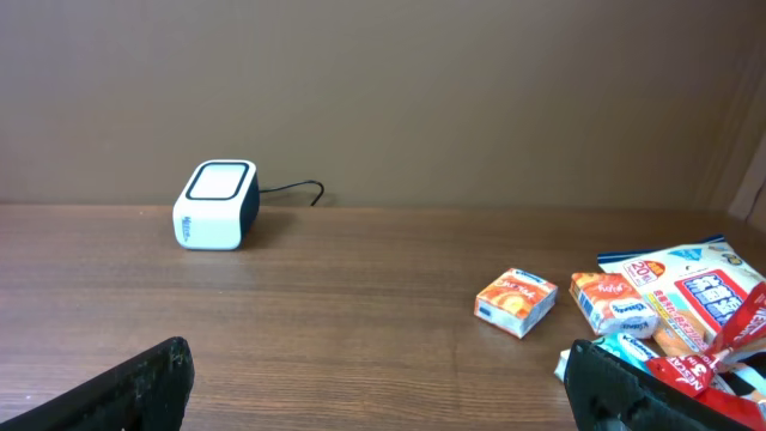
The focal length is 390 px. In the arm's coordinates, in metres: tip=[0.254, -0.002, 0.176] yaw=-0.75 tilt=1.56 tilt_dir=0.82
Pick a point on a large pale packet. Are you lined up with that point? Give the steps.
Large pale packet: at (693, 281)
Spot straight below the gripper: below the image
Error right in the image ≈ 0.306 m
Error up in the image ≈ 0.242 m
Image right, in the arm's axes = (cos(yaw), sin(yaw)) = (cos(-0.75), sin(-0.75)) = (0.732, -0.682)
Image up, in the arm's axes = (-sin(yaw), cos(yaw)) = (0.682, 0.732)
Move = error right × image right + error up × image up = 0.306 × (0.732, -0.682) + 0.242 × (0.682, 0.732) = (0.389, -0.032) m
Target = tip + move = (0.254, -0.002) + (0.389, -0.032) = (0.643, -0.034) m
Length of the move = √(0.389² + (-0.032)²) = 0.390 m
Lined up (within 0.02 m)? 0.390 ≥ 0.02, so no
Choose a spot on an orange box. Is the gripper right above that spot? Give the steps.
Orange box: at (516, 301)
Spot straight below the gripper: below the image
Error right in the image ≈ 0.128 m
Error up in the image ≈ 0.228 m
Image right, in the arm's axes = (cos(yaw), sin(yaw)) = (cos(-0.75), sin(-0.75)) = (0.732, -0.682)
Image up, in the arm's axes = (-sin(yaw), cos(yaw)) = (0.682, 0.732)
Move = error right × image right + error up × image up = 0.128 × (0.732, -0.682) + 0.228 × (0.682, 0.732) = (0.249, 0.080) m
Target = tip + move = (0.254, -0.002) + (0.249, 0.080) = (0.503, 0.078) m
Length of the move = √(0.249² + 0.080²) = 0.262 m
Lined up (within 0.02 m)? 0.262 ≥ 0.02, so no
